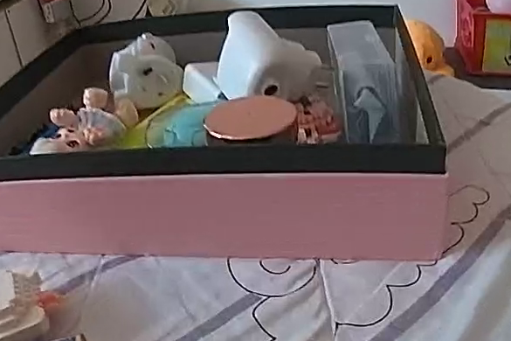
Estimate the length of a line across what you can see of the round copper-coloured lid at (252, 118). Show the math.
Real size: about 4.4 cm
Edge pixels: (204, 122), (296, 116)
Size in the image = sqrt((296 - 204)^2 + (122 - 116)^2) = 92 px
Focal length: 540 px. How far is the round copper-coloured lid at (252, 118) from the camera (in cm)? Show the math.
Distance = focal length * real size / size in the image = 540 * 4.4 / 92 = 25.8 cm
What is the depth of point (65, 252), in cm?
28.1
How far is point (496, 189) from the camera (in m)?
0.272
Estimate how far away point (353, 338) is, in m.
0.209
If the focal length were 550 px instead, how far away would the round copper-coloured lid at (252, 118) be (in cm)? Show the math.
Distance = focal length * real size / size in the image = 550 * 4.4 / 92 = 26.3 cm
